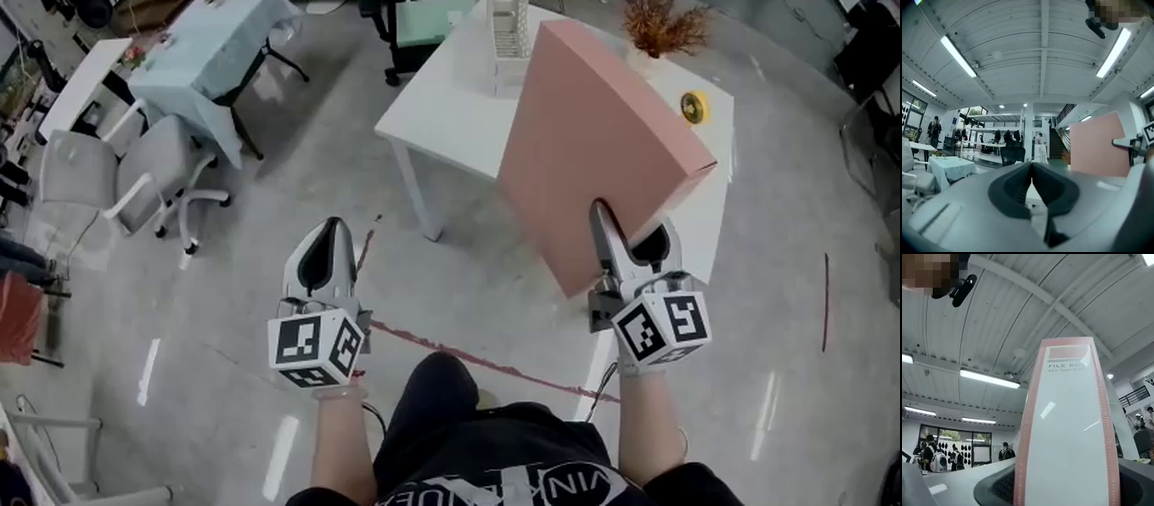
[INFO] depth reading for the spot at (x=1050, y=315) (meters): 1.6
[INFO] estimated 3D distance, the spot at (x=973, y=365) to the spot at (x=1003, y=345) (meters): 0.9
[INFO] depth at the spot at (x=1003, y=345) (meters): 2.1
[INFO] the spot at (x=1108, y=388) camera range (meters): 1.8
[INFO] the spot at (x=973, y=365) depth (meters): 2.5
